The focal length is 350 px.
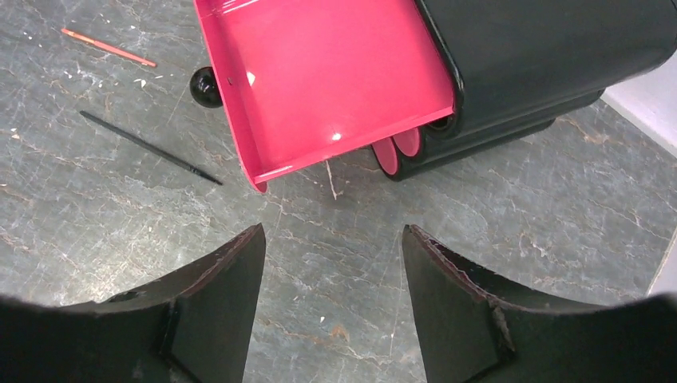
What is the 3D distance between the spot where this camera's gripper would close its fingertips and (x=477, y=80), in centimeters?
14.1

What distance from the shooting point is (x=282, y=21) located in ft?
0.91

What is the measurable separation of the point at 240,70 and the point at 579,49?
24.3 cm

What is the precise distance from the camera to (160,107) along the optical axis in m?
0.36

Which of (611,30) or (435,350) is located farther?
(611,30)

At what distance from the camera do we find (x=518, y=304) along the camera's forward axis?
0.07 metres

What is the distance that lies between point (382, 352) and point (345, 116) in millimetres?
233

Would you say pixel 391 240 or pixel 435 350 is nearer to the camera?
pixel 435 350

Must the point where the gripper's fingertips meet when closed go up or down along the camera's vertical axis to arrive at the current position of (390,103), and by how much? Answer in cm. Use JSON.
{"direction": "up", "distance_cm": 8.3}

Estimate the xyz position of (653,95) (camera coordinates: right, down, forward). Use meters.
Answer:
(0.398, -0.123, 0.431)

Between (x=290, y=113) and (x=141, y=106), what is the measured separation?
7.78 inches

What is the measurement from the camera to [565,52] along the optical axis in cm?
22.7

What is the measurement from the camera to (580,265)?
0.39 meters

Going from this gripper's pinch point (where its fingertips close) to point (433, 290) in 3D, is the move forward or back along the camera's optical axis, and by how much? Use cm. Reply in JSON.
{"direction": "back", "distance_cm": 4.7}

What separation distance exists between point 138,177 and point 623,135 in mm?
579

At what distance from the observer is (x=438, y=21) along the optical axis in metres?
0.22

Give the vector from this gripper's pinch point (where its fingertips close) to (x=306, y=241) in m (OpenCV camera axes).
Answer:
(-0.029, 0.033, 0.205)

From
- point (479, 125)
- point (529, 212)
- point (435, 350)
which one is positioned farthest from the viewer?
point (529, 212)

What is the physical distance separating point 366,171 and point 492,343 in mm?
320

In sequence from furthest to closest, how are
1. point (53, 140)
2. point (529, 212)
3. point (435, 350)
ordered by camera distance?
point (529, 212) > point (53, 140) > point (435, 350)

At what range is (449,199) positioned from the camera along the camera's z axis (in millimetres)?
386

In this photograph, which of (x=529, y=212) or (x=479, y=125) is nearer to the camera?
(x=479, y=125)

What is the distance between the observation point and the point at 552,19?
0.23 metres

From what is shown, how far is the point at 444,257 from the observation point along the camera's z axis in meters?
0.10

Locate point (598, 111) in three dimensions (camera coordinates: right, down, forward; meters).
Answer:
(0.339, -0.106, 0.443)

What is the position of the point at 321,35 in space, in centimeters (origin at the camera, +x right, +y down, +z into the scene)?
(-1.2, -12.5, 27.4)

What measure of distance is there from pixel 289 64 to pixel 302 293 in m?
0.21
